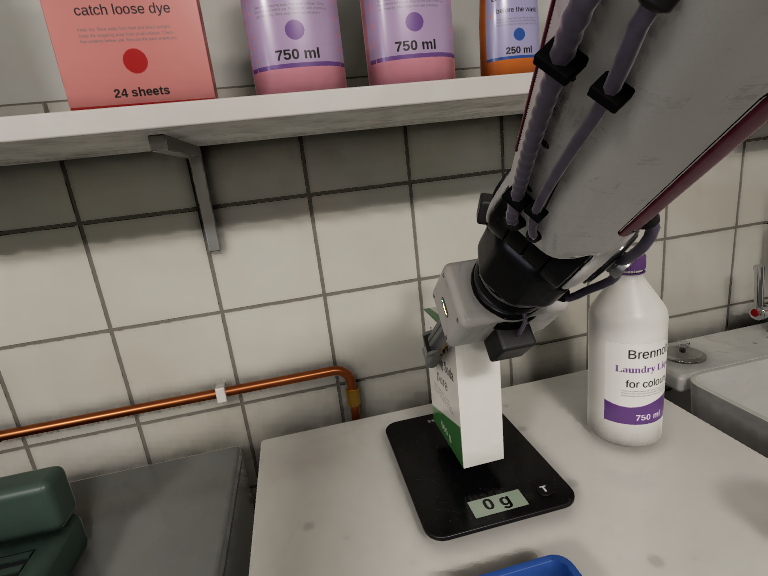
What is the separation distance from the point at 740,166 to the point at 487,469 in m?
0.703

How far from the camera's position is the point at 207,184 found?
59.6 centimetres

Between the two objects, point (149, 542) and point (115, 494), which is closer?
point (149, 542)

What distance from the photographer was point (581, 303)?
0.771 meters

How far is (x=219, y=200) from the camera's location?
609mm

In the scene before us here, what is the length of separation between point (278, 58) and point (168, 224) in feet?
0.994

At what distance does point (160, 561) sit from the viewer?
472 mm

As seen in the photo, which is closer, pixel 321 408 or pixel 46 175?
pixel 46 175

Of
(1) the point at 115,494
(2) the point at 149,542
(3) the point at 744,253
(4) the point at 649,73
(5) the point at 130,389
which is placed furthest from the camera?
(3) the point at 744,253

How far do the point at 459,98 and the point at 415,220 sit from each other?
260mm

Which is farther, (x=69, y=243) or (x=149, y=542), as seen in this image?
(x=69, y=243)

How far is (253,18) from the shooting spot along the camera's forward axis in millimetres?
402

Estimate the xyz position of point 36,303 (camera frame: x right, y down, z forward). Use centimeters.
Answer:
(-46.4, 2.1, 59.1)

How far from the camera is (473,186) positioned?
68.0cm

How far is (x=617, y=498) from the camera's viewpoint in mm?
485

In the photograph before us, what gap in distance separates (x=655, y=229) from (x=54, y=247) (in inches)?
26.46

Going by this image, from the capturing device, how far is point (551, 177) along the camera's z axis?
16.9cm

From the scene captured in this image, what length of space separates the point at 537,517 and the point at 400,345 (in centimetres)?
31.9

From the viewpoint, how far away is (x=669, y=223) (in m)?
0.771

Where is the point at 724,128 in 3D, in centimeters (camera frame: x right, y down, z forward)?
(9.3, -4.3, 12.1)

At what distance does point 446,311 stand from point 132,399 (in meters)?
0.519

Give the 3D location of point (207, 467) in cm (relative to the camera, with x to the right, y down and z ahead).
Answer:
(-24.8, 25.2, 62.1)

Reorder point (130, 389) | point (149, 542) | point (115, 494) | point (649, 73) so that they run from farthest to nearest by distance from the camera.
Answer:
point (130, 389)
point (115, 494)
point (149, 542)
point (649, 73)
